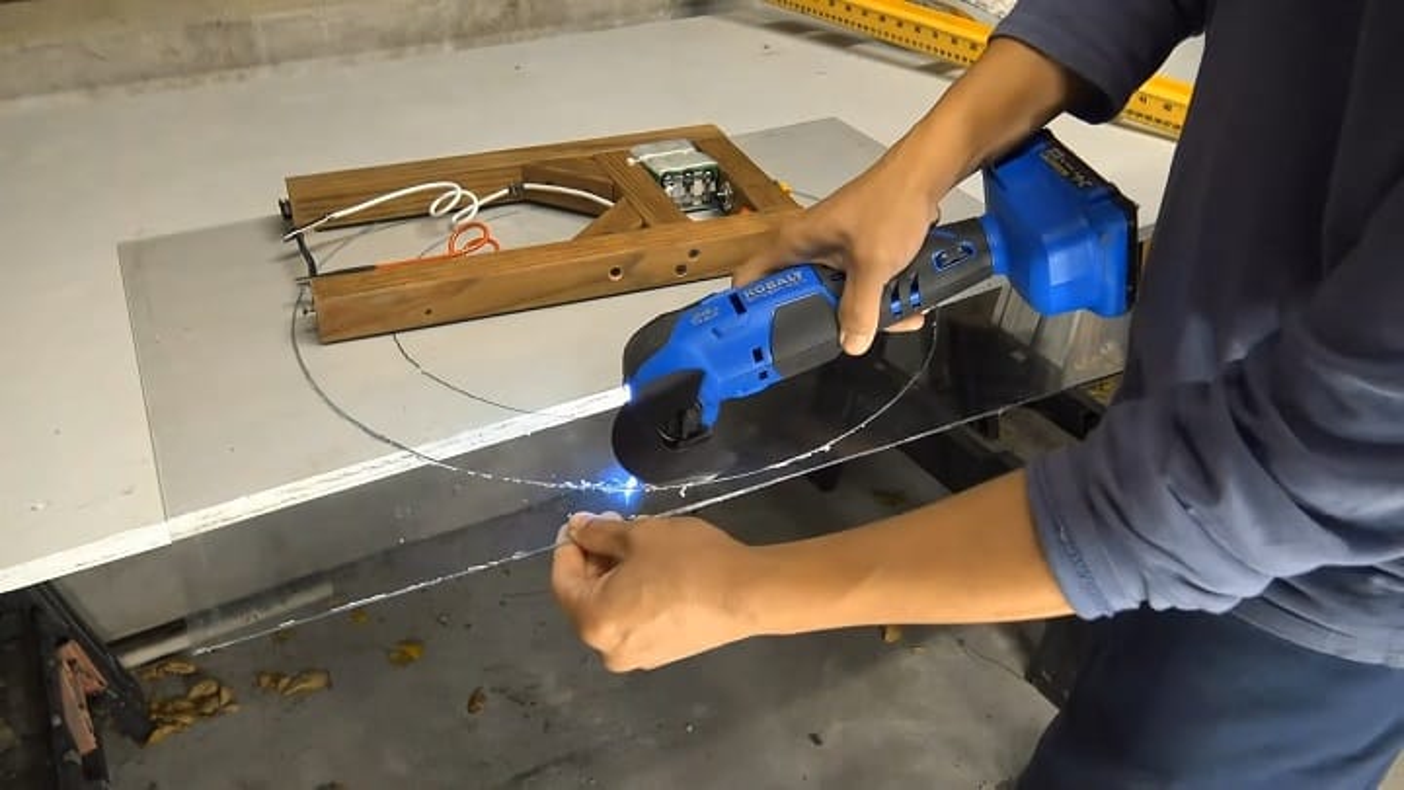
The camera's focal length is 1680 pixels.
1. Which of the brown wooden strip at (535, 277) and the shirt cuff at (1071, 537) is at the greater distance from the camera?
The brown wooden strip.
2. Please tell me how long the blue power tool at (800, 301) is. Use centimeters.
35.0 centimetres.
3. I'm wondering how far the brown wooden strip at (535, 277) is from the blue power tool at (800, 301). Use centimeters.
20.6 centimetres.
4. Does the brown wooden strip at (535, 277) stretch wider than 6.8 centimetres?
No.
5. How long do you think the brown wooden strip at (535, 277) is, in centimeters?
33.2 centimetres.
